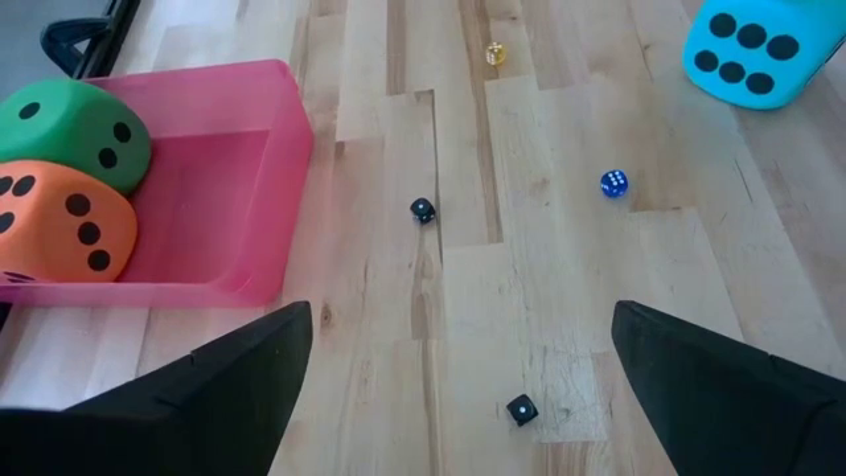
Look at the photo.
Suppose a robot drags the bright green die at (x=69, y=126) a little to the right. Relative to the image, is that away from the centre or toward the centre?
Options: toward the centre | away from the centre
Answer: toward the centre
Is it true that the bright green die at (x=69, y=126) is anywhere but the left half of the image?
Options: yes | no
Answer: no
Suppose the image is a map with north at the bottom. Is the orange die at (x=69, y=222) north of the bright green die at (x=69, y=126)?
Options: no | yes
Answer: yes
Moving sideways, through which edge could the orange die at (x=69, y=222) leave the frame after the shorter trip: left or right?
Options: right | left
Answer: left
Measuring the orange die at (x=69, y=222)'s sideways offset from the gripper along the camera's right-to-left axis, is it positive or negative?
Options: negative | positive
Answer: positive
